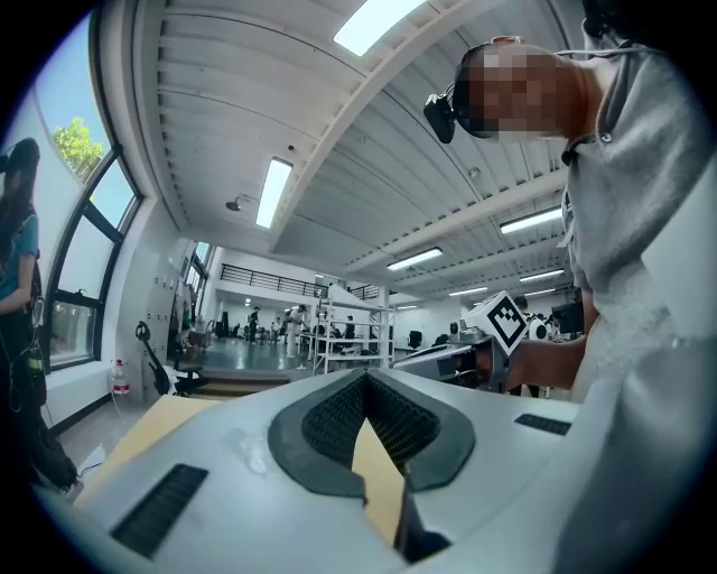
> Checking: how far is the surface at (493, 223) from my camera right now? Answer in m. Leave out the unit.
2.29
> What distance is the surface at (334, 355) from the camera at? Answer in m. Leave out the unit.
3.50
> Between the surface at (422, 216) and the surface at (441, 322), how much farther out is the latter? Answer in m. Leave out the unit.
2.93
